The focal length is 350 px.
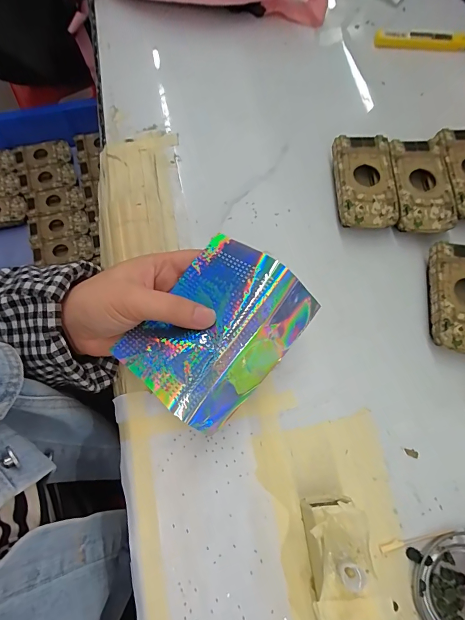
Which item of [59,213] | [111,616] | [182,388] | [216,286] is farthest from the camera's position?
[59,213]

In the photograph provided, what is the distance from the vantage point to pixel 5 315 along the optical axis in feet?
0.796

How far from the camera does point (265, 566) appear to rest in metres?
0.233

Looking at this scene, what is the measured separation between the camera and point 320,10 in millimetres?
455

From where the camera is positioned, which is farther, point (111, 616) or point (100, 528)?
point (111, 616)

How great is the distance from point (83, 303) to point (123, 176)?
0.603ft

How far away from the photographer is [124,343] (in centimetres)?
24.3

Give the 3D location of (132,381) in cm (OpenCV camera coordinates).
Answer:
(-8.4, 6.2, 28.0)

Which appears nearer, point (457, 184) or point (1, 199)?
point (457, 184)

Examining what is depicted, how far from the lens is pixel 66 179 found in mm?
635

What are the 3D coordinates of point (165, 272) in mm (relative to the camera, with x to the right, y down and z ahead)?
(-52, -25, 267)

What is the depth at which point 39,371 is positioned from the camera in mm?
251

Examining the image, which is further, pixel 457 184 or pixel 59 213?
pixel 59 213

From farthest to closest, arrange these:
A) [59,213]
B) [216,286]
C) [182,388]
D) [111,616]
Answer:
1. [59,213]
2. [111,616]
3. [216,286]
4. [182,388]

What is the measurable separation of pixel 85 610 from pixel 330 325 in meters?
0.286

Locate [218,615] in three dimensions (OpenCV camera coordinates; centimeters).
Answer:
(-1.0, 21.5, 21.9)

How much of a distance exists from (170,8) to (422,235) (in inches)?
15.09

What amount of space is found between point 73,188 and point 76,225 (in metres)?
0.074

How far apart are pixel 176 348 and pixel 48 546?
155mm

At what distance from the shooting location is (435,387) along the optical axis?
0.291 metres

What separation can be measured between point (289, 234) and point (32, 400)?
10.45 inches

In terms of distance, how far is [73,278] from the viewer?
252mm

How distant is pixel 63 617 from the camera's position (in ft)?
0.618
